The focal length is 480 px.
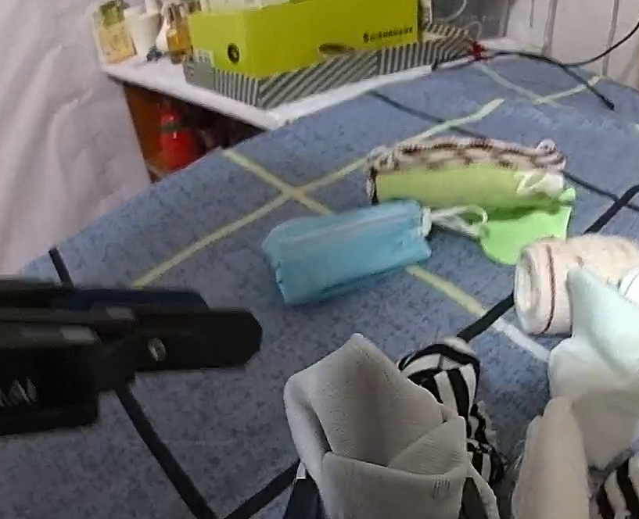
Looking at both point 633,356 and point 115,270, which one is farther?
point 115,270

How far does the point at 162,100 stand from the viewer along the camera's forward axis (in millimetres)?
970

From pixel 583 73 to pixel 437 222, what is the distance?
446 millimetres

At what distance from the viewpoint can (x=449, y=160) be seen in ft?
0.846

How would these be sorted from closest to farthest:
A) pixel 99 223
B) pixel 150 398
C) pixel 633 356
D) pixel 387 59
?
pixel 633 356 → pixel 150 398 → pixel 99 223 → pixel 387 59

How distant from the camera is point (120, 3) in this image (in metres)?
0.877

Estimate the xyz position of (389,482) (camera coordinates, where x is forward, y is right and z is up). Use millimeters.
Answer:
(93, 14, -47)

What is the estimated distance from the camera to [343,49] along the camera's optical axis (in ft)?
1.854

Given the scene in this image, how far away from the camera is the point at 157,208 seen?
0.342m

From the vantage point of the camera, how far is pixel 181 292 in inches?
6.90

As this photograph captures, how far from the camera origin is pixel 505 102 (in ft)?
1.416

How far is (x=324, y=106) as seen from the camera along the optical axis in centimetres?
47.3

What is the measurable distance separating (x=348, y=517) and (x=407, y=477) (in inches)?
0.73

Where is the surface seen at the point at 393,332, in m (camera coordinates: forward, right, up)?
(0.222, 0.035, -0.034)

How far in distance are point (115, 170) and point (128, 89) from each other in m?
0.197

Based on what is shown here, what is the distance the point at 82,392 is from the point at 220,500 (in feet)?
0.344

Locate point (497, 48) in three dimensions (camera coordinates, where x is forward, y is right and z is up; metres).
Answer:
(0.669, 0.259, 0.345)

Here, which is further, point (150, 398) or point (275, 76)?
point (275, 76)

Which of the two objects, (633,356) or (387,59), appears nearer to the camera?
(633,356)

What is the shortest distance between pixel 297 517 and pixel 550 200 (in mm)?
236

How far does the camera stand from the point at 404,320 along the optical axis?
8.94 inches

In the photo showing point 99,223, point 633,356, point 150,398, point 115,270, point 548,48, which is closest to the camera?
point 633,356

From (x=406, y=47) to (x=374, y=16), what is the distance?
7.8cm
